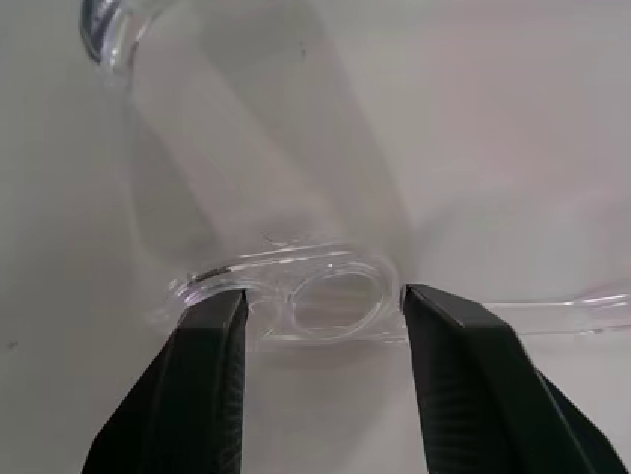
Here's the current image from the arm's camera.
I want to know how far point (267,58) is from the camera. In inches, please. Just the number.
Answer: 4.4
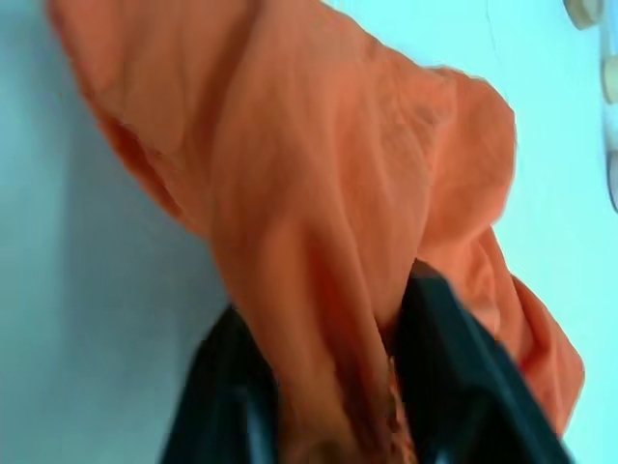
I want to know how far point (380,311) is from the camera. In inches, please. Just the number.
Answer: 2.7
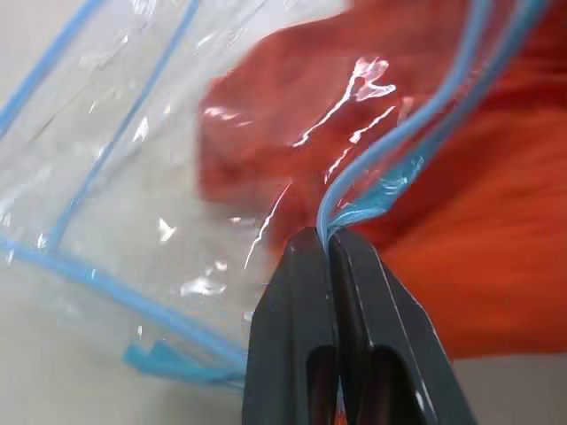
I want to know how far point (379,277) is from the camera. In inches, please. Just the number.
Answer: 2.7
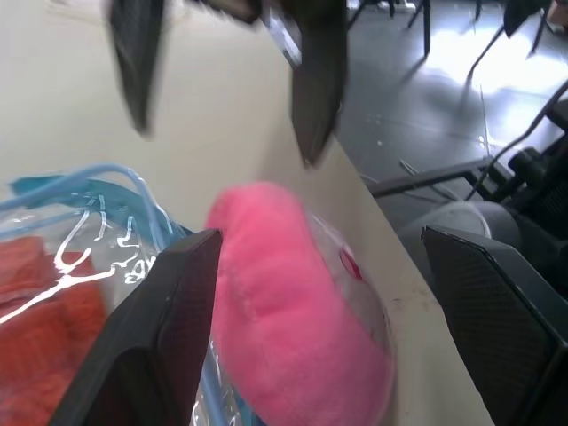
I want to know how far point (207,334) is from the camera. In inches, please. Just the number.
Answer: 3.3
